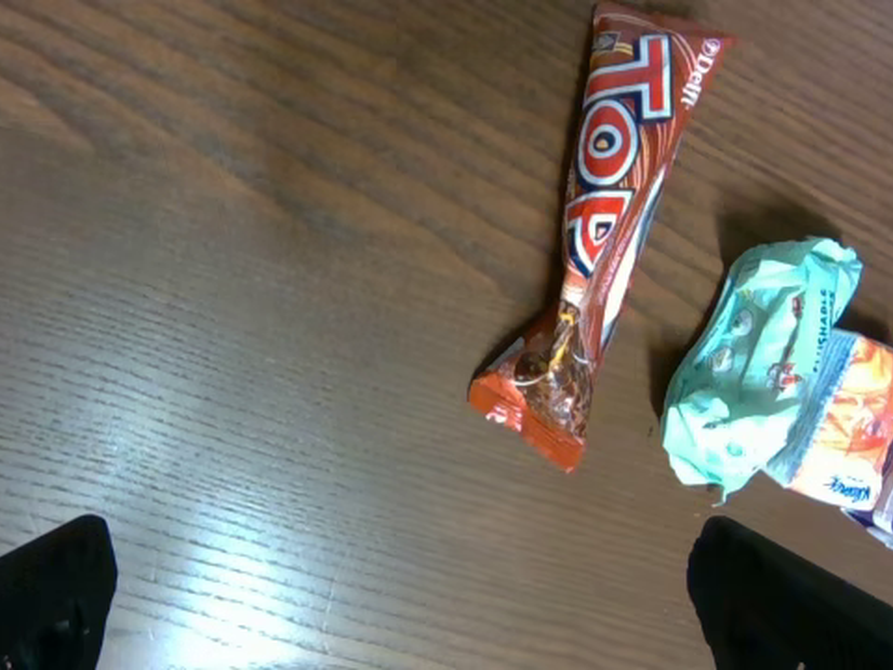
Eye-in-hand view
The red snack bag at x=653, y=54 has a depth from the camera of 21.0 centimeters.
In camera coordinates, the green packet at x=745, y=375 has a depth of 24.1 centimeters.
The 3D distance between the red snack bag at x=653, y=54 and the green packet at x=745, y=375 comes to 12.8 centimeters.
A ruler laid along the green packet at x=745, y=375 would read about 11.0 centimeters.
